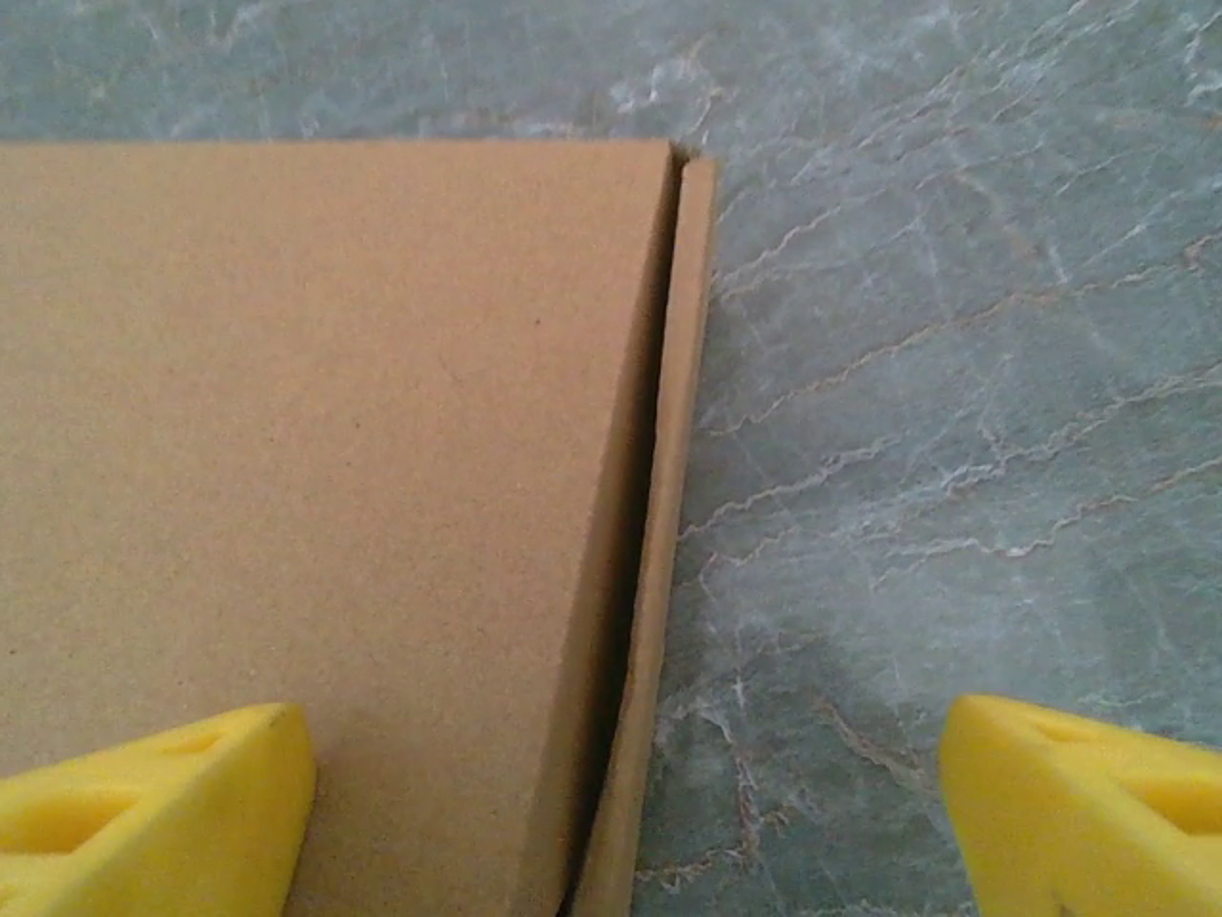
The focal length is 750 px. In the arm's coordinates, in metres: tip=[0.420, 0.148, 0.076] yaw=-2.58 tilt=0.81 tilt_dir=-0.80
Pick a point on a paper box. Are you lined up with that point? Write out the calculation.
Paper box: pixel (325, 478)
Spot straight below the gripper: (684, 725)
Offset right in the picture ≈ -0.047 m
Offset up in the picture ≈ 0.036 m
Picture right, in the arm's axes = (cos(yaw), sin(yaw)) = (cos(-2.58), sin(-2.58)) = (-0.846, -0.533)
Picture up, in the arm's axes = (-sin(yaw), cos(yaw)) = (0.533, -0.846)
Move = offset right × picture right + offset up × picture up = -0.047 × (-0.846, -0.533) + 0.036 × (0.533, -0.846) = (0.059, -0.005) m
Target = tip + move = (0.420, 0.148) + (0.059, -0.005) = (0.479, 0.143) m
Distance to move = √(0.059² + (-0.005)²) = 0.059 m
Lined up (within 0.02 m)? 0.059 ≥ 0.02, so no
